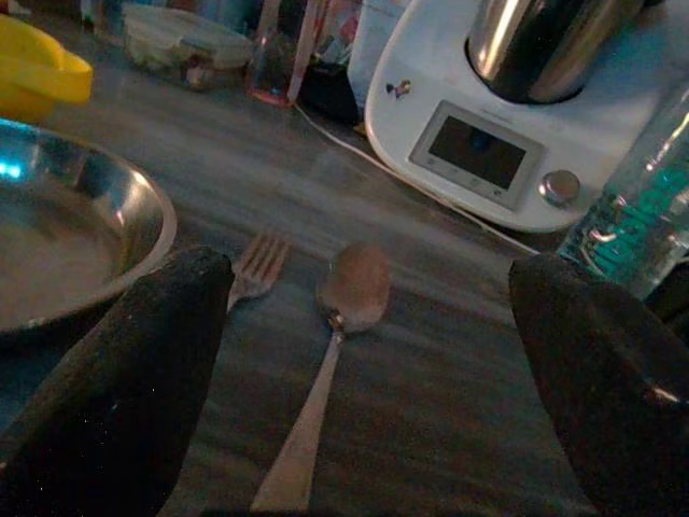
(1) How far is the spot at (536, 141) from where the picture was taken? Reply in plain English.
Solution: By my estimate, the spot at (536, 141) is 42.6 centimeters from the camera.
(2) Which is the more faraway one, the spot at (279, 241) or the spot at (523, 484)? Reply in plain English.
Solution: Of the pair the spot at (279, 241) and the spot at (523, 484), the one farther out is the spot at (279, 241).
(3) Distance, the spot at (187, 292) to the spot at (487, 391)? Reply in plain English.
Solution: The direct distance between the spot at (187, 292) and the spot at (487, 391) works out to 17.5 centimeters.
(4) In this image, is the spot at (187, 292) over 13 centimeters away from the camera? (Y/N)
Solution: N.
